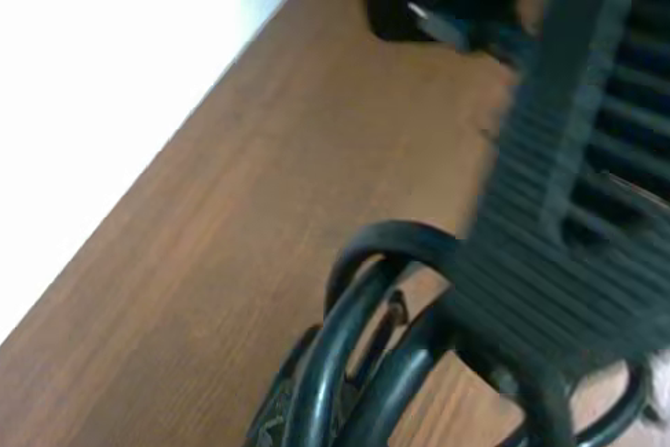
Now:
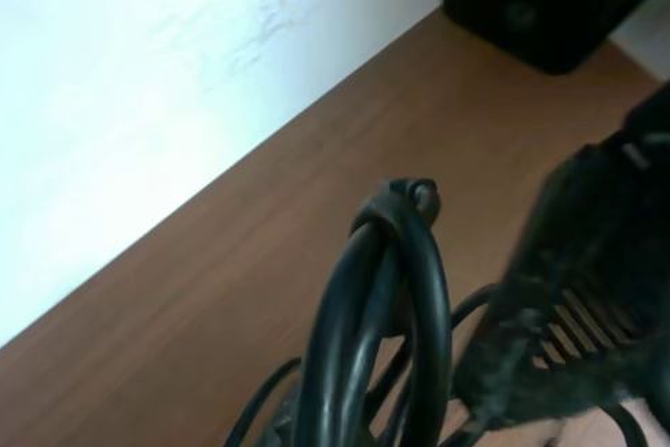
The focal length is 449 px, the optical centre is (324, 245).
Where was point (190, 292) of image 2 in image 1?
[129, 314]
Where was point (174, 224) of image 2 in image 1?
[97, 243]
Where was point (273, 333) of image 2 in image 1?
[229, 337]
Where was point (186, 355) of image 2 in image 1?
[138, 386]
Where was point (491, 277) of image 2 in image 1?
[455, 215]
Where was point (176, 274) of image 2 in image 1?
[110, 298]
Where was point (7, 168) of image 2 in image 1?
out of view
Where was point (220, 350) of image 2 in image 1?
[175, 370]
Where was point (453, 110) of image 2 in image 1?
[376, 46]
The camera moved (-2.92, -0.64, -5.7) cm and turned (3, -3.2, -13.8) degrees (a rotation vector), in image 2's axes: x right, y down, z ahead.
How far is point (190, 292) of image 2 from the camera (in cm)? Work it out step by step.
In image 1: (129, 314)
Lens distortion: small
Corrected for the turn = (129, 314) rotated by (-3, 3.2, 13.8) degrees = (143, 291)
Shift in x = 143 - 190 = -47 px
Pixels from centre = 143 - 324 = -181 px
Depth = (focal length * move right - pixels from centre * move ahead) / shift = (449 * (-2.92) - (-181) * (-5.7)) / (-47) = (-1311.08 - 1031.7) / (-47) = -2342.78 / (-47) = 49.8 cm
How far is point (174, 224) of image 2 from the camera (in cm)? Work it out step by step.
In image 1: (97, 243)
Lens distortion: small
Corrected for the turn = (97, 243) rotated by (-3, 3.2, 13.8) degrees = (132, 216)
Shift in x = 132 - 174 = -42 px
Pixels from centre = 132 - 324 = -192 px
Depth = (focal length * move right - pixels from centre * move ahead) / shift = (449 * (-2.92) - (-192) * (-5.7)) / (-42) = (-1311.08 - 1094.4) / (-42) = -2405.48 / (-42) = 57.3 cm
